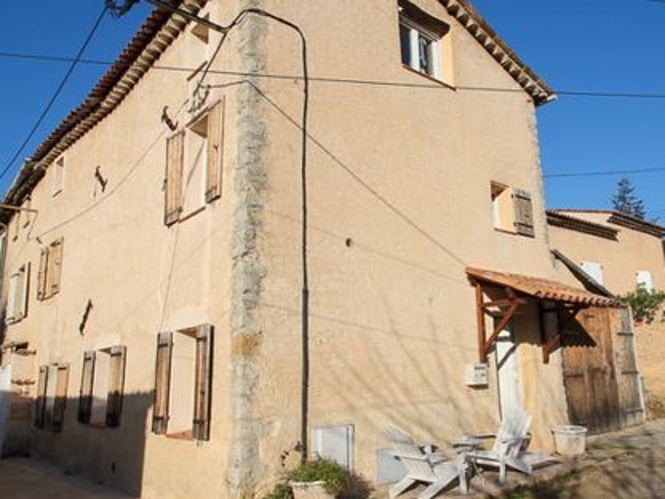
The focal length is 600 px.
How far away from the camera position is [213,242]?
7.48m

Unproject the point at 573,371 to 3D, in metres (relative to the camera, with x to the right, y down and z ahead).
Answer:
(4.42, 2.25, 10.60)

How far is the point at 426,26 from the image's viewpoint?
10.1 metres

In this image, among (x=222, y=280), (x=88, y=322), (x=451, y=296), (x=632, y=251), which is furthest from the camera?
(x=632, y=251)

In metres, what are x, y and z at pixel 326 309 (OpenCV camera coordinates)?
(-0.05, 0.71, 7.20)

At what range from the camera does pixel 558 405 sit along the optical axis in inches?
382

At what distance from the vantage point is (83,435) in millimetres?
10734

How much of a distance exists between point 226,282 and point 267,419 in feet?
5.22

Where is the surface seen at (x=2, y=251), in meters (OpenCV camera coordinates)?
(-10.01, 0.05, 19.83)

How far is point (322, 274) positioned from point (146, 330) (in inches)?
126

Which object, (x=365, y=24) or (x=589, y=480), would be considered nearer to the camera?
(x=589, y=480)

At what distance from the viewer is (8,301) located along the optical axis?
17412 mm

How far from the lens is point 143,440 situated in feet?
28.6

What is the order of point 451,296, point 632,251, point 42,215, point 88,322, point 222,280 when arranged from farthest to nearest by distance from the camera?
point 632,251 > point 42,215 > point 88,322 > point 451,296 > point 222,280

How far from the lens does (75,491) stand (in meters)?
9.31

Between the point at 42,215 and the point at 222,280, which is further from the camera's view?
the point at 42,215

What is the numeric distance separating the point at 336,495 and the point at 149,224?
5215mm

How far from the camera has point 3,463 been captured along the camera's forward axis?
13.4m

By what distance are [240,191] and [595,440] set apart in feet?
25.2

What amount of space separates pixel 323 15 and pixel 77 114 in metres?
6.73

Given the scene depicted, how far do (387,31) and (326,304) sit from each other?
449cm

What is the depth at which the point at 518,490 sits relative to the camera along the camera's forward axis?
7044 millimetres

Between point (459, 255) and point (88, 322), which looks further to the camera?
point (88, 322)
